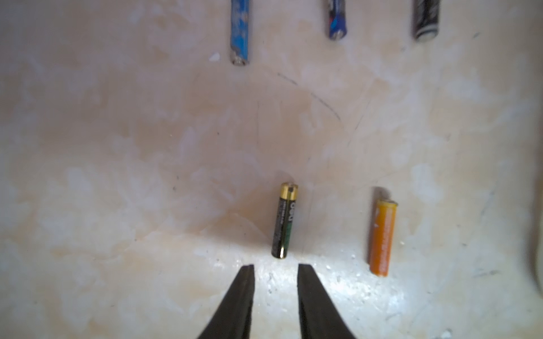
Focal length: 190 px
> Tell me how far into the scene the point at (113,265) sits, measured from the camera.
Maybe 5.3 in.
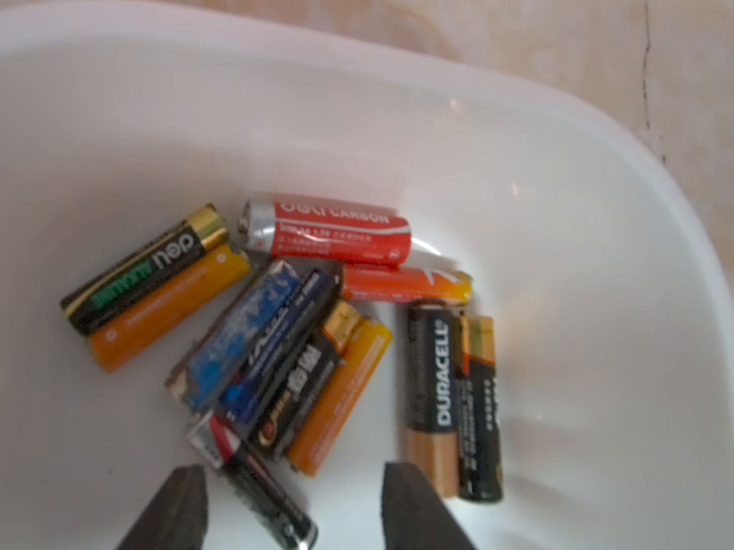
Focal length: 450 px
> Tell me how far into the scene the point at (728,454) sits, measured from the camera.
Maybe 4.2 in.
